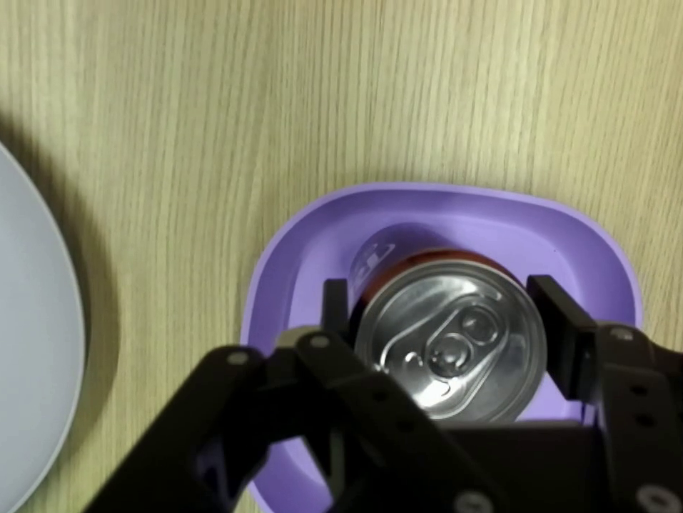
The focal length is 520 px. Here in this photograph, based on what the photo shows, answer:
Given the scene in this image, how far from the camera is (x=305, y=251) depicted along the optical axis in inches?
10.28

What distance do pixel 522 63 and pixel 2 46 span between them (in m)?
0.248

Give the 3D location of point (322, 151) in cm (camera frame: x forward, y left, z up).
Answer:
(25.8, 1.0, 5.2)

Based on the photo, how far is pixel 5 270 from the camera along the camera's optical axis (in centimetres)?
25.8

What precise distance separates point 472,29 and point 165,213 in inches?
6.88

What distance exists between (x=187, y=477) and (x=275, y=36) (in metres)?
0.217

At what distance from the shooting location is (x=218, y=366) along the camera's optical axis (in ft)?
0.373

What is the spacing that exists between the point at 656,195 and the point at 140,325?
27.1 centimetres

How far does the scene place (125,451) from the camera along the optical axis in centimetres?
27.6

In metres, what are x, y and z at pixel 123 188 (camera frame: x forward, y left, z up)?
(0.258, 0.107, 0.034)

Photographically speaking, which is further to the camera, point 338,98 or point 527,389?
point 338,98

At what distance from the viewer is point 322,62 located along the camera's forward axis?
25.2 centimetres

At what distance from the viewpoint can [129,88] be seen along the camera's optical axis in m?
0.251

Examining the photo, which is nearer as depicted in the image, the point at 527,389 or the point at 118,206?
the point at 527,389

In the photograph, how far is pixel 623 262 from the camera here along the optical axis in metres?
0.254

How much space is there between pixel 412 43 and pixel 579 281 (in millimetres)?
146

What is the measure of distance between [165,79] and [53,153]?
6.6 cm

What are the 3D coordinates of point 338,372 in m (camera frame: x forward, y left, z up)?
(0.111, 0.001, -0.025)

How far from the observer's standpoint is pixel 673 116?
261mm

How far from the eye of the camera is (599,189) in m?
0.265

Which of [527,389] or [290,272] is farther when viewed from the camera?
[290,272]
